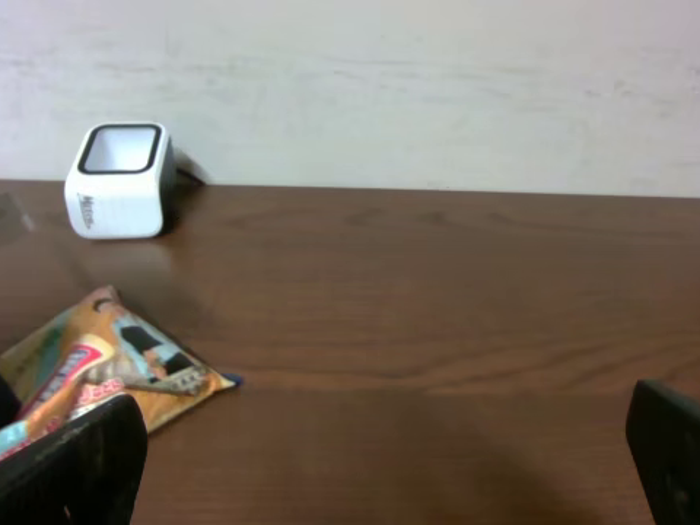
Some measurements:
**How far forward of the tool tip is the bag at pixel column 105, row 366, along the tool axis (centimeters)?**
16.2 centimeters forward.

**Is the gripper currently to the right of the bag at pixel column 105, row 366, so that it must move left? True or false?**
True

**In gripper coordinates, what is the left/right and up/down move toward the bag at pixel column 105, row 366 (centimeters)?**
16.7 centimeters left, 10.8 centimeters down.

